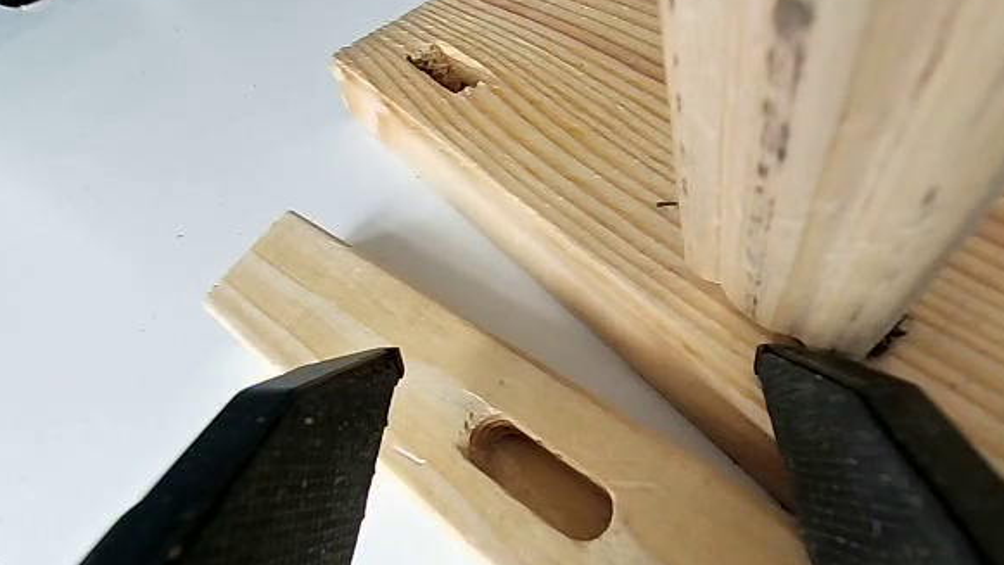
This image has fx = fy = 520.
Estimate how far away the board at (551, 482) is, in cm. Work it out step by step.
Real span: about 3.6 cm
Endpoints: (486, 555), (615, 413)
Span in pixels = sqrt((615 - 486)^2 + (555 - 413)^2) = 192 px
Distance = focal length * real span / span in pixels = 520 * 3.6 / 192 = 9.8 cm
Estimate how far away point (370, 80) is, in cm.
17.8
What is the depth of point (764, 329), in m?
0.10
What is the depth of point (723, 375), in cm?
10.3
